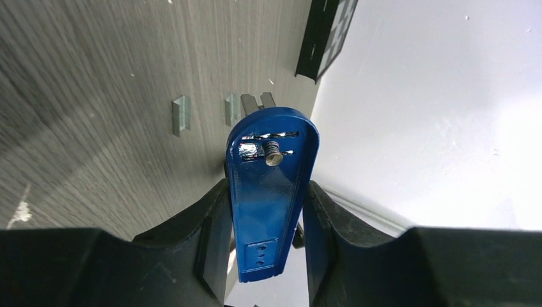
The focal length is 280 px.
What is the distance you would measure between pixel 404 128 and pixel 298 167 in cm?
70.6

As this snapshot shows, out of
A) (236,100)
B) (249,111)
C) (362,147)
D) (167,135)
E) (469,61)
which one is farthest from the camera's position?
(362,147)

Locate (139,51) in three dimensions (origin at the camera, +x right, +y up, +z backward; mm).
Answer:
(-70, 55, -146)

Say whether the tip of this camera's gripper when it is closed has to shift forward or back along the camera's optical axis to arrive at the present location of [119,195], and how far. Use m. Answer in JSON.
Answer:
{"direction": "forward", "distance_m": 0.030}

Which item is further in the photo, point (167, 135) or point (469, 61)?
point (469, 61)

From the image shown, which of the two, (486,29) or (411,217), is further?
(411,217)

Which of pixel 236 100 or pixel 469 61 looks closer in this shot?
pixel 236 100

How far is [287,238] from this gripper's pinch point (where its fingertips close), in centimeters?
3.0

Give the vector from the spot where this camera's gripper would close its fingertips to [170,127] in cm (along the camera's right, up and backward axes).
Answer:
(-7.0, 3.8, -5.1)

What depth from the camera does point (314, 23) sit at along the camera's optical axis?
39.1 cm

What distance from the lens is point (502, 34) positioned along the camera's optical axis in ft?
1.65

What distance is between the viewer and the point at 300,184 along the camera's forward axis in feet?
0.42

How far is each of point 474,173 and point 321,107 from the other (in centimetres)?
44.8

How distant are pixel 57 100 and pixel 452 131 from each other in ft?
2.56

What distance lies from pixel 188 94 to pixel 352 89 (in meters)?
0.60

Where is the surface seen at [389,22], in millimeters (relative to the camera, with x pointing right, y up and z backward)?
(249, 277, -574)

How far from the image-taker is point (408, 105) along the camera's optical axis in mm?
684

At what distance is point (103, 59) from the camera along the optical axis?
0.423 ft

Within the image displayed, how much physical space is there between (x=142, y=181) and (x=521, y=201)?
93.2cm

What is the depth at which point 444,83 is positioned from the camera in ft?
1.99

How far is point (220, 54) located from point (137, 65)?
0.280 ft

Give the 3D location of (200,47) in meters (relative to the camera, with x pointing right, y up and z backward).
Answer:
(-0.049, 0.075, -0.193)

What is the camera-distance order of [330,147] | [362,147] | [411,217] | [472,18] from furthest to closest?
1. [411,217]
2. [330,147]
3. [362,147]
4. [472,18]

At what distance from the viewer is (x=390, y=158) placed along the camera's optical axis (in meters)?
0.83

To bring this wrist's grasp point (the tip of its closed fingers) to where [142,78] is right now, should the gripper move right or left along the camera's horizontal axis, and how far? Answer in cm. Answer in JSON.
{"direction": "left", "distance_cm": 7.0}

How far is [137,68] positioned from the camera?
150 millimetres

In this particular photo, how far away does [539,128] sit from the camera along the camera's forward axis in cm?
58.6
